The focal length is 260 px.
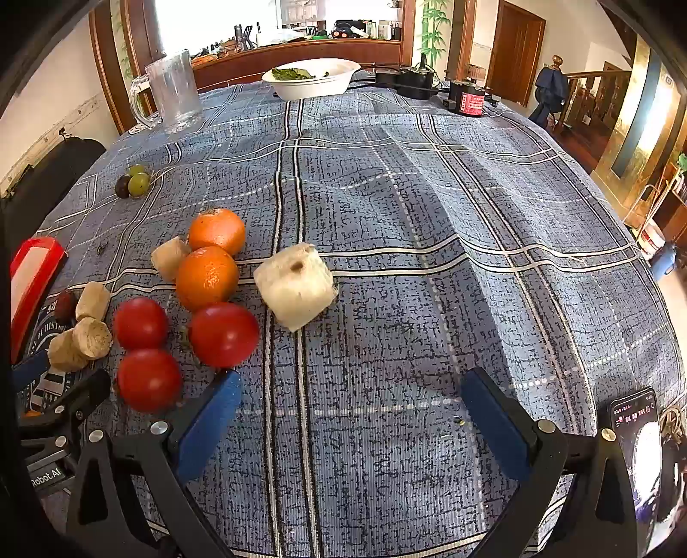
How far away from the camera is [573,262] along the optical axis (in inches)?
5.91

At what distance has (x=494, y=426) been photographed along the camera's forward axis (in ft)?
0.241

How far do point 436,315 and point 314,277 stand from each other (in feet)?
0.215

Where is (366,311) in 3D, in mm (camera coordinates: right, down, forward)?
(8, 8, 132)

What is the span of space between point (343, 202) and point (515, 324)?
0.439 feet

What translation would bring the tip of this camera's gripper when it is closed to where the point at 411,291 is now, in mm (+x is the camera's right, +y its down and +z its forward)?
(31, -38, 8)

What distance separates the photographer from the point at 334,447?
0.096 metres

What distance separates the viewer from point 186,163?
0.755ft

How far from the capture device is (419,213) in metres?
0.164

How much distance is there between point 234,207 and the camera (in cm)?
18.2

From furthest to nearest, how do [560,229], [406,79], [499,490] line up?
[406,79] > [560,229] > [499,490]

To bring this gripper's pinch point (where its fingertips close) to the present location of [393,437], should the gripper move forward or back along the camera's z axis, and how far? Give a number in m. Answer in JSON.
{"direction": "back", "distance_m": 0.031}

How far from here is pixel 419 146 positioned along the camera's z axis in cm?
23.5

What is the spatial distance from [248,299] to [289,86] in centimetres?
33.0

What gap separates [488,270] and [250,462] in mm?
161

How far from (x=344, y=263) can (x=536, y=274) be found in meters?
0.123

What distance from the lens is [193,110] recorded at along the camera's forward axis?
31.0 cm

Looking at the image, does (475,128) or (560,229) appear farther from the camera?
(475,128)

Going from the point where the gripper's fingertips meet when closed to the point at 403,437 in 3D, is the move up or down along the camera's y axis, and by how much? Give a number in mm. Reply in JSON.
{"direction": "down", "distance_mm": 23}

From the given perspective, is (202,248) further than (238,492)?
Yes

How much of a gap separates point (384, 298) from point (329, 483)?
0.093m

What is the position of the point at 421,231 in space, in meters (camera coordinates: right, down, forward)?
(0.045, -0.041, 0.160)

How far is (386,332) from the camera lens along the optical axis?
0.126 metres

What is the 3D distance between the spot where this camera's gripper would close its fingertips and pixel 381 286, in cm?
4.5

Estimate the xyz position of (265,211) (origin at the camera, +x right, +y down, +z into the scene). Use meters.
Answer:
(-0.061, -0.060, 0.175)

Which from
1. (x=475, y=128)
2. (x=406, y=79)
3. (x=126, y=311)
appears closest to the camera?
(x=126, y=311)

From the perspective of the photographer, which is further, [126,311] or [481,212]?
[481,212]
